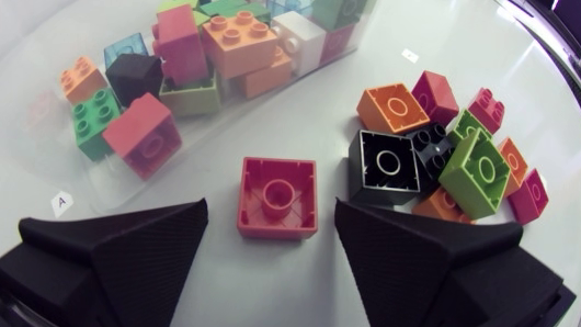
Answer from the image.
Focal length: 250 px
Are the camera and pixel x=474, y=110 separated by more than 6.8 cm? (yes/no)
yes
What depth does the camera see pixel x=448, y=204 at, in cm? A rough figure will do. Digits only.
11
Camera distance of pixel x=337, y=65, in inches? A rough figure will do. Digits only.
7
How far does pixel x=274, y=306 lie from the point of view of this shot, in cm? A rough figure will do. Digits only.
10
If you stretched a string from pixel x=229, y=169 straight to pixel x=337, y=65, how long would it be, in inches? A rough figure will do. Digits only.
4
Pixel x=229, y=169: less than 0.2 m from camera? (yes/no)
yes
